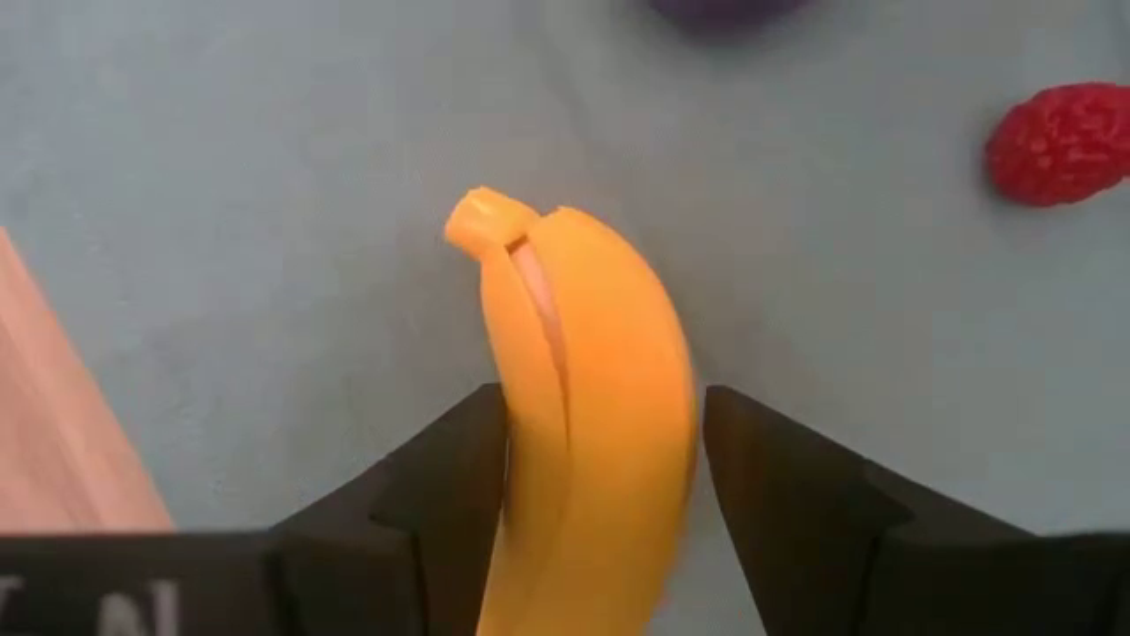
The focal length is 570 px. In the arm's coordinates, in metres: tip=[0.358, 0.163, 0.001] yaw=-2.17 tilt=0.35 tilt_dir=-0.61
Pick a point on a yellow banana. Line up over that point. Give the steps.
Yellow banana: pixel (583, 389)
Where the gripper would land: (618, 412)
Gap right in the picture: about -0.008 m
Gap up in the picture: about 0.006 m
Picture right, in the arm's axes = (cos(yaw), sin(yaw)) = (cos(-2.17), sin(-2.17)) = (-0.564, -0.826)
Picture up, in the arm's axes = (-sin(yaw), cos(yaw)) = (0.826, -0.564)
Move = gap right * picture right + gap up * picture up = -0.008 * (-0.564, -0.826) + 0.006 * (0.826, -0.564) = (0.009, 0.003) m
Target = tip + move = (0.358, 0.163) + (0.009, 0.003) = (0.367, 0.166) m
Distance to move = sqrt(0.009^2 + 0.003^2) = 0.009 m
Already lined up (within 0.02 m)? 0.009 < 0.02, so yes
